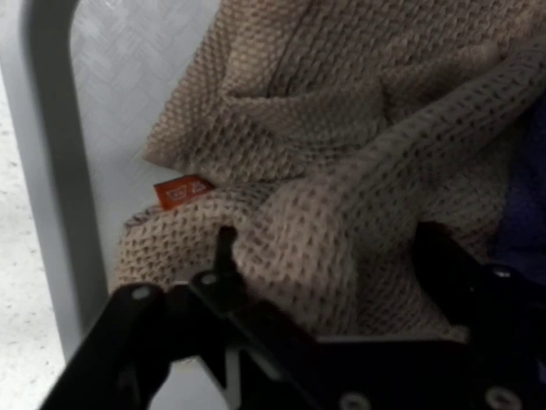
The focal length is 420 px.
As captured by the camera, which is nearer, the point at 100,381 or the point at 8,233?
the point at 100,381

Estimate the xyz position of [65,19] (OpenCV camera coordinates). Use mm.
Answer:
(-80, -71, 155)

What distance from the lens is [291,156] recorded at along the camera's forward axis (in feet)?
0.559

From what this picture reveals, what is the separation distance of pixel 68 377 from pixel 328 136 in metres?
0.117

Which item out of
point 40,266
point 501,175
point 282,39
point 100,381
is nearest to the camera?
point 100,381

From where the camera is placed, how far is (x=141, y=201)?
184 mm

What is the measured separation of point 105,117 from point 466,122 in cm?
13.8

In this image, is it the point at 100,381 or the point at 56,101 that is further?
the point at 56,101

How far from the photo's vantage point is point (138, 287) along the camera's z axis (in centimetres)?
11.4

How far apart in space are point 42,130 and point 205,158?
0.064 meters

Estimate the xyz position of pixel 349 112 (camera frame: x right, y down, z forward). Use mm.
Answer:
(29, -35, 158)

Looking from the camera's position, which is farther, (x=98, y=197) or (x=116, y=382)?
(x=98, y=197)

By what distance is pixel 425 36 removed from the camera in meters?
0.156

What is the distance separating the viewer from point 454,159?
0.482ft

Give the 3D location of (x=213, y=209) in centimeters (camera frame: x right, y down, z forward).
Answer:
(-2.3, 0.2, 15.6)

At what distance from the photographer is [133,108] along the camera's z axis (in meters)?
0.171

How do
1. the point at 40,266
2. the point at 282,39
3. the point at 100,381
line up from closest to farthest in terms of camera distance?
the point at 100,381
the point at 282,39
the point at 40,266

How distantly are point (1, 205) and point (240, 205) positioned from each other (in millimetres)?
113

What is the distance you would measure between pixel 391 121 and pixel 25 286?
0.183m

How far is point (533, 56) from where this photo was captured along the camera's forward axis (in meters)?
0.149

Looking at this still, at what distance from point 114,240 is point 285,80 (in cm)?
10.6

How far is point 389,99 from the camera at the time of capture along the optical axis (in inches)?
6.37

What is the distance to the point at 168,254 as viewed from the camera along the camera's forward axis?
157 millimetres
